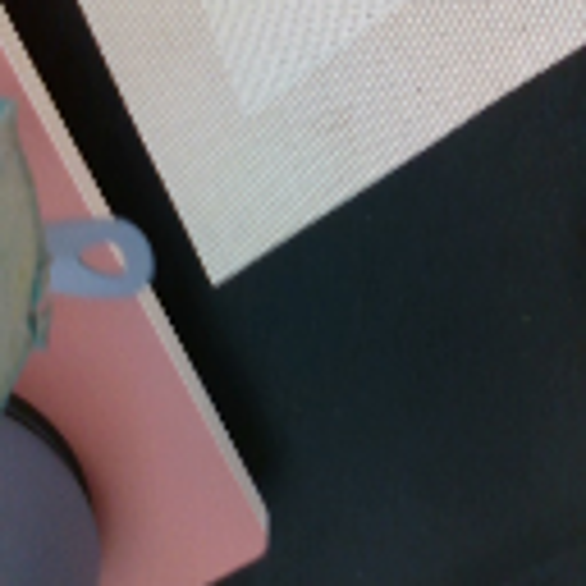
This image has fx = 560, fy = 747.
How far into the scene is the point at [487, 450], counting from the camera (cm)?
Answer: 28.6 centimetres
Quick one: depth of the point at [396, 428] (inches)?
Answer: 11.0 inches
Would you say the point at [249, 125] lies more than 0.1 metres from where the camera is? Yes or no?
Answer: yes
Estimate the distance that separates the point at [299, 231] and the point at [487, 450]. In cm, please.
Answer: 13.4 centimetres
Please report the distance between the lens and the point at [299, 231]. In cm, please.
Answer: 23.9 centimetres
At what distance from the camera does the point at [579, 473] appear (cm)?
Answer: 29.2 centimetres
